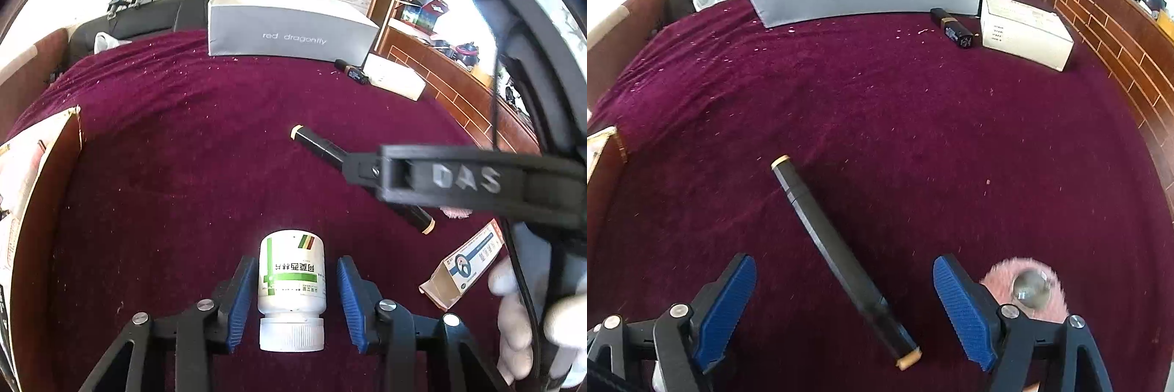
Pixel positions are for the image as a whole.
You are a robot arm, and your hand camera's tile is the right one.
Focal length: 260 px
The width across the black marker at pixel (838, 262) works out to 0.6 inches.
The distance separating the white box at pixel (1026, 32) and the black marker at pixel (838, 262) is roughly 10.7 inches.
